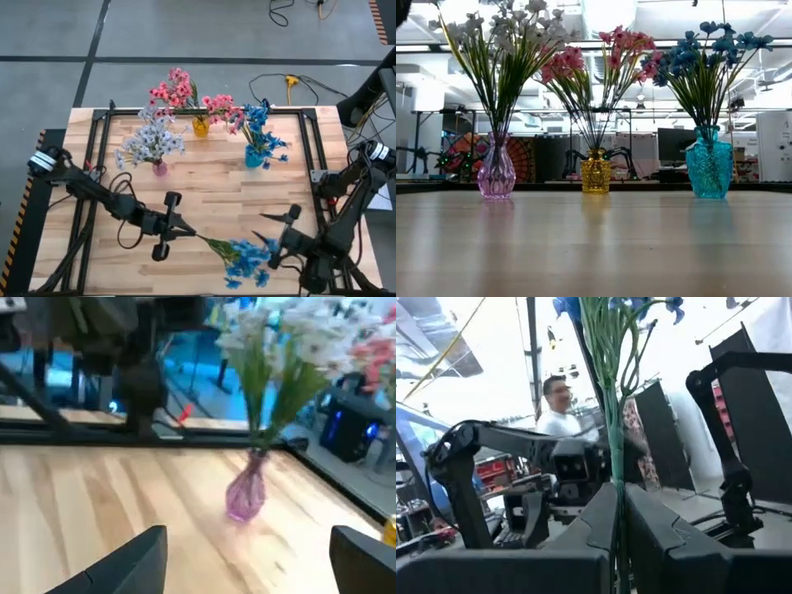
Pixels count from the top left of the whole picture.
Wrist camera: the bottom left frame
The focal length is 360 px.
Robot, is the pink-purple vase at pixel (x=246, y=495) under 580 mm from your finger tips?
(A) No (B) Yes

(B)

